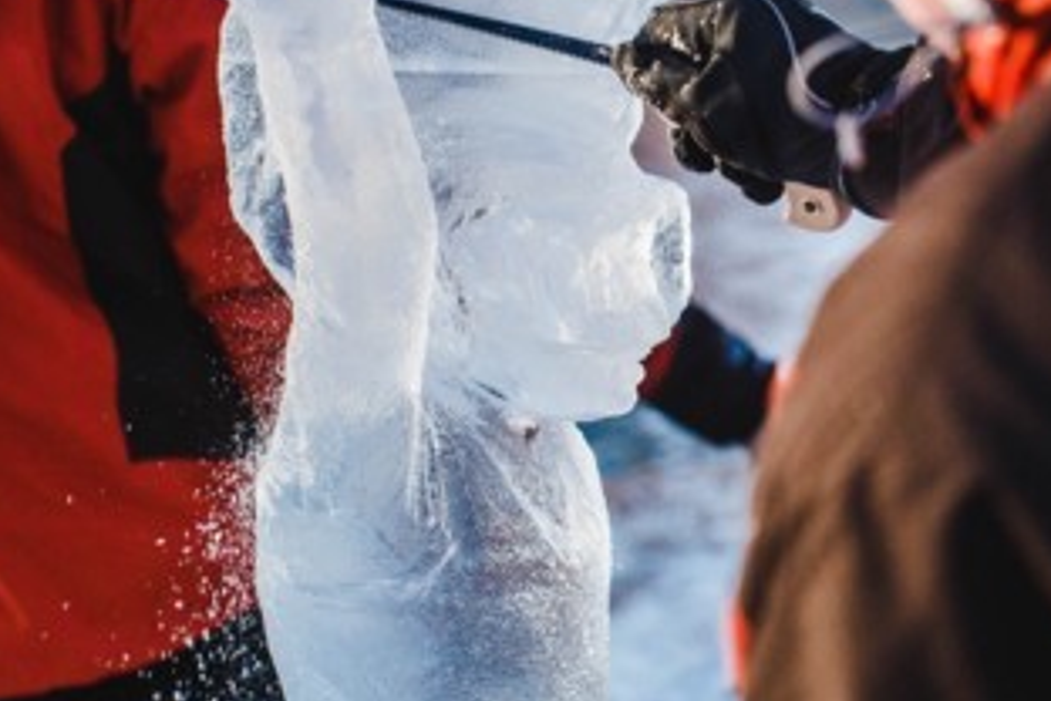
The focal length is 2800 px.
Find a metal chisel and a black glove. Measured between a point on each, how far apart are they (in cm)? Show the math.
Metal chisel: at (594, 52), depth ~ 138.2 cm
Black glove: at (756, 85), depth ~ 138.9 cm
Difference across the image ~ 8.1 cm
Depth difference = 138.9 - 138.2 = 0.7 cm
Straight-line distance = sqrt(difference across the image**2 + depth difference**2) = sqrt(8.1**2 + 0.7**2) = 8.1 cm
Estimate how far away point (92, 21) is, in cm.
153.9
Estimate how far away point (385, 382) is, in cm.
133.2
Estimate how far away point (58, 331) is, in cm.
156.0
